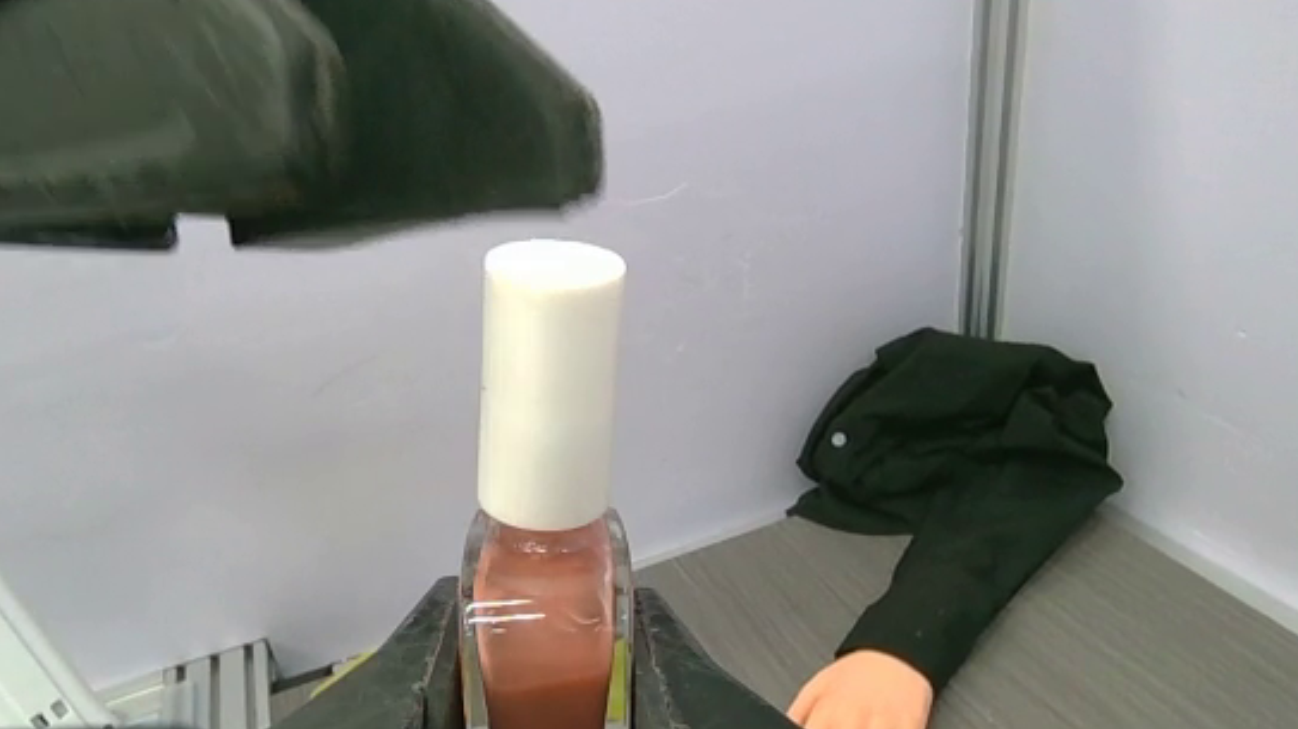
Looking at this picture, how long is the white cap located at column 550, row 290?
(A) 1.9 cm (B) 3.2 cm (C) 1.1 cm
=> B
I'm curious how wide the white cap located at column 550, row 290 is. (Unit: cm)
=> 1.5 cm
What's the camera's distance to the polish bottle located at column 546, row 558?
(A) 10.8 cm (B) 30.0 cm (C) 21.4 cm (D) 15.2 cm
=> A
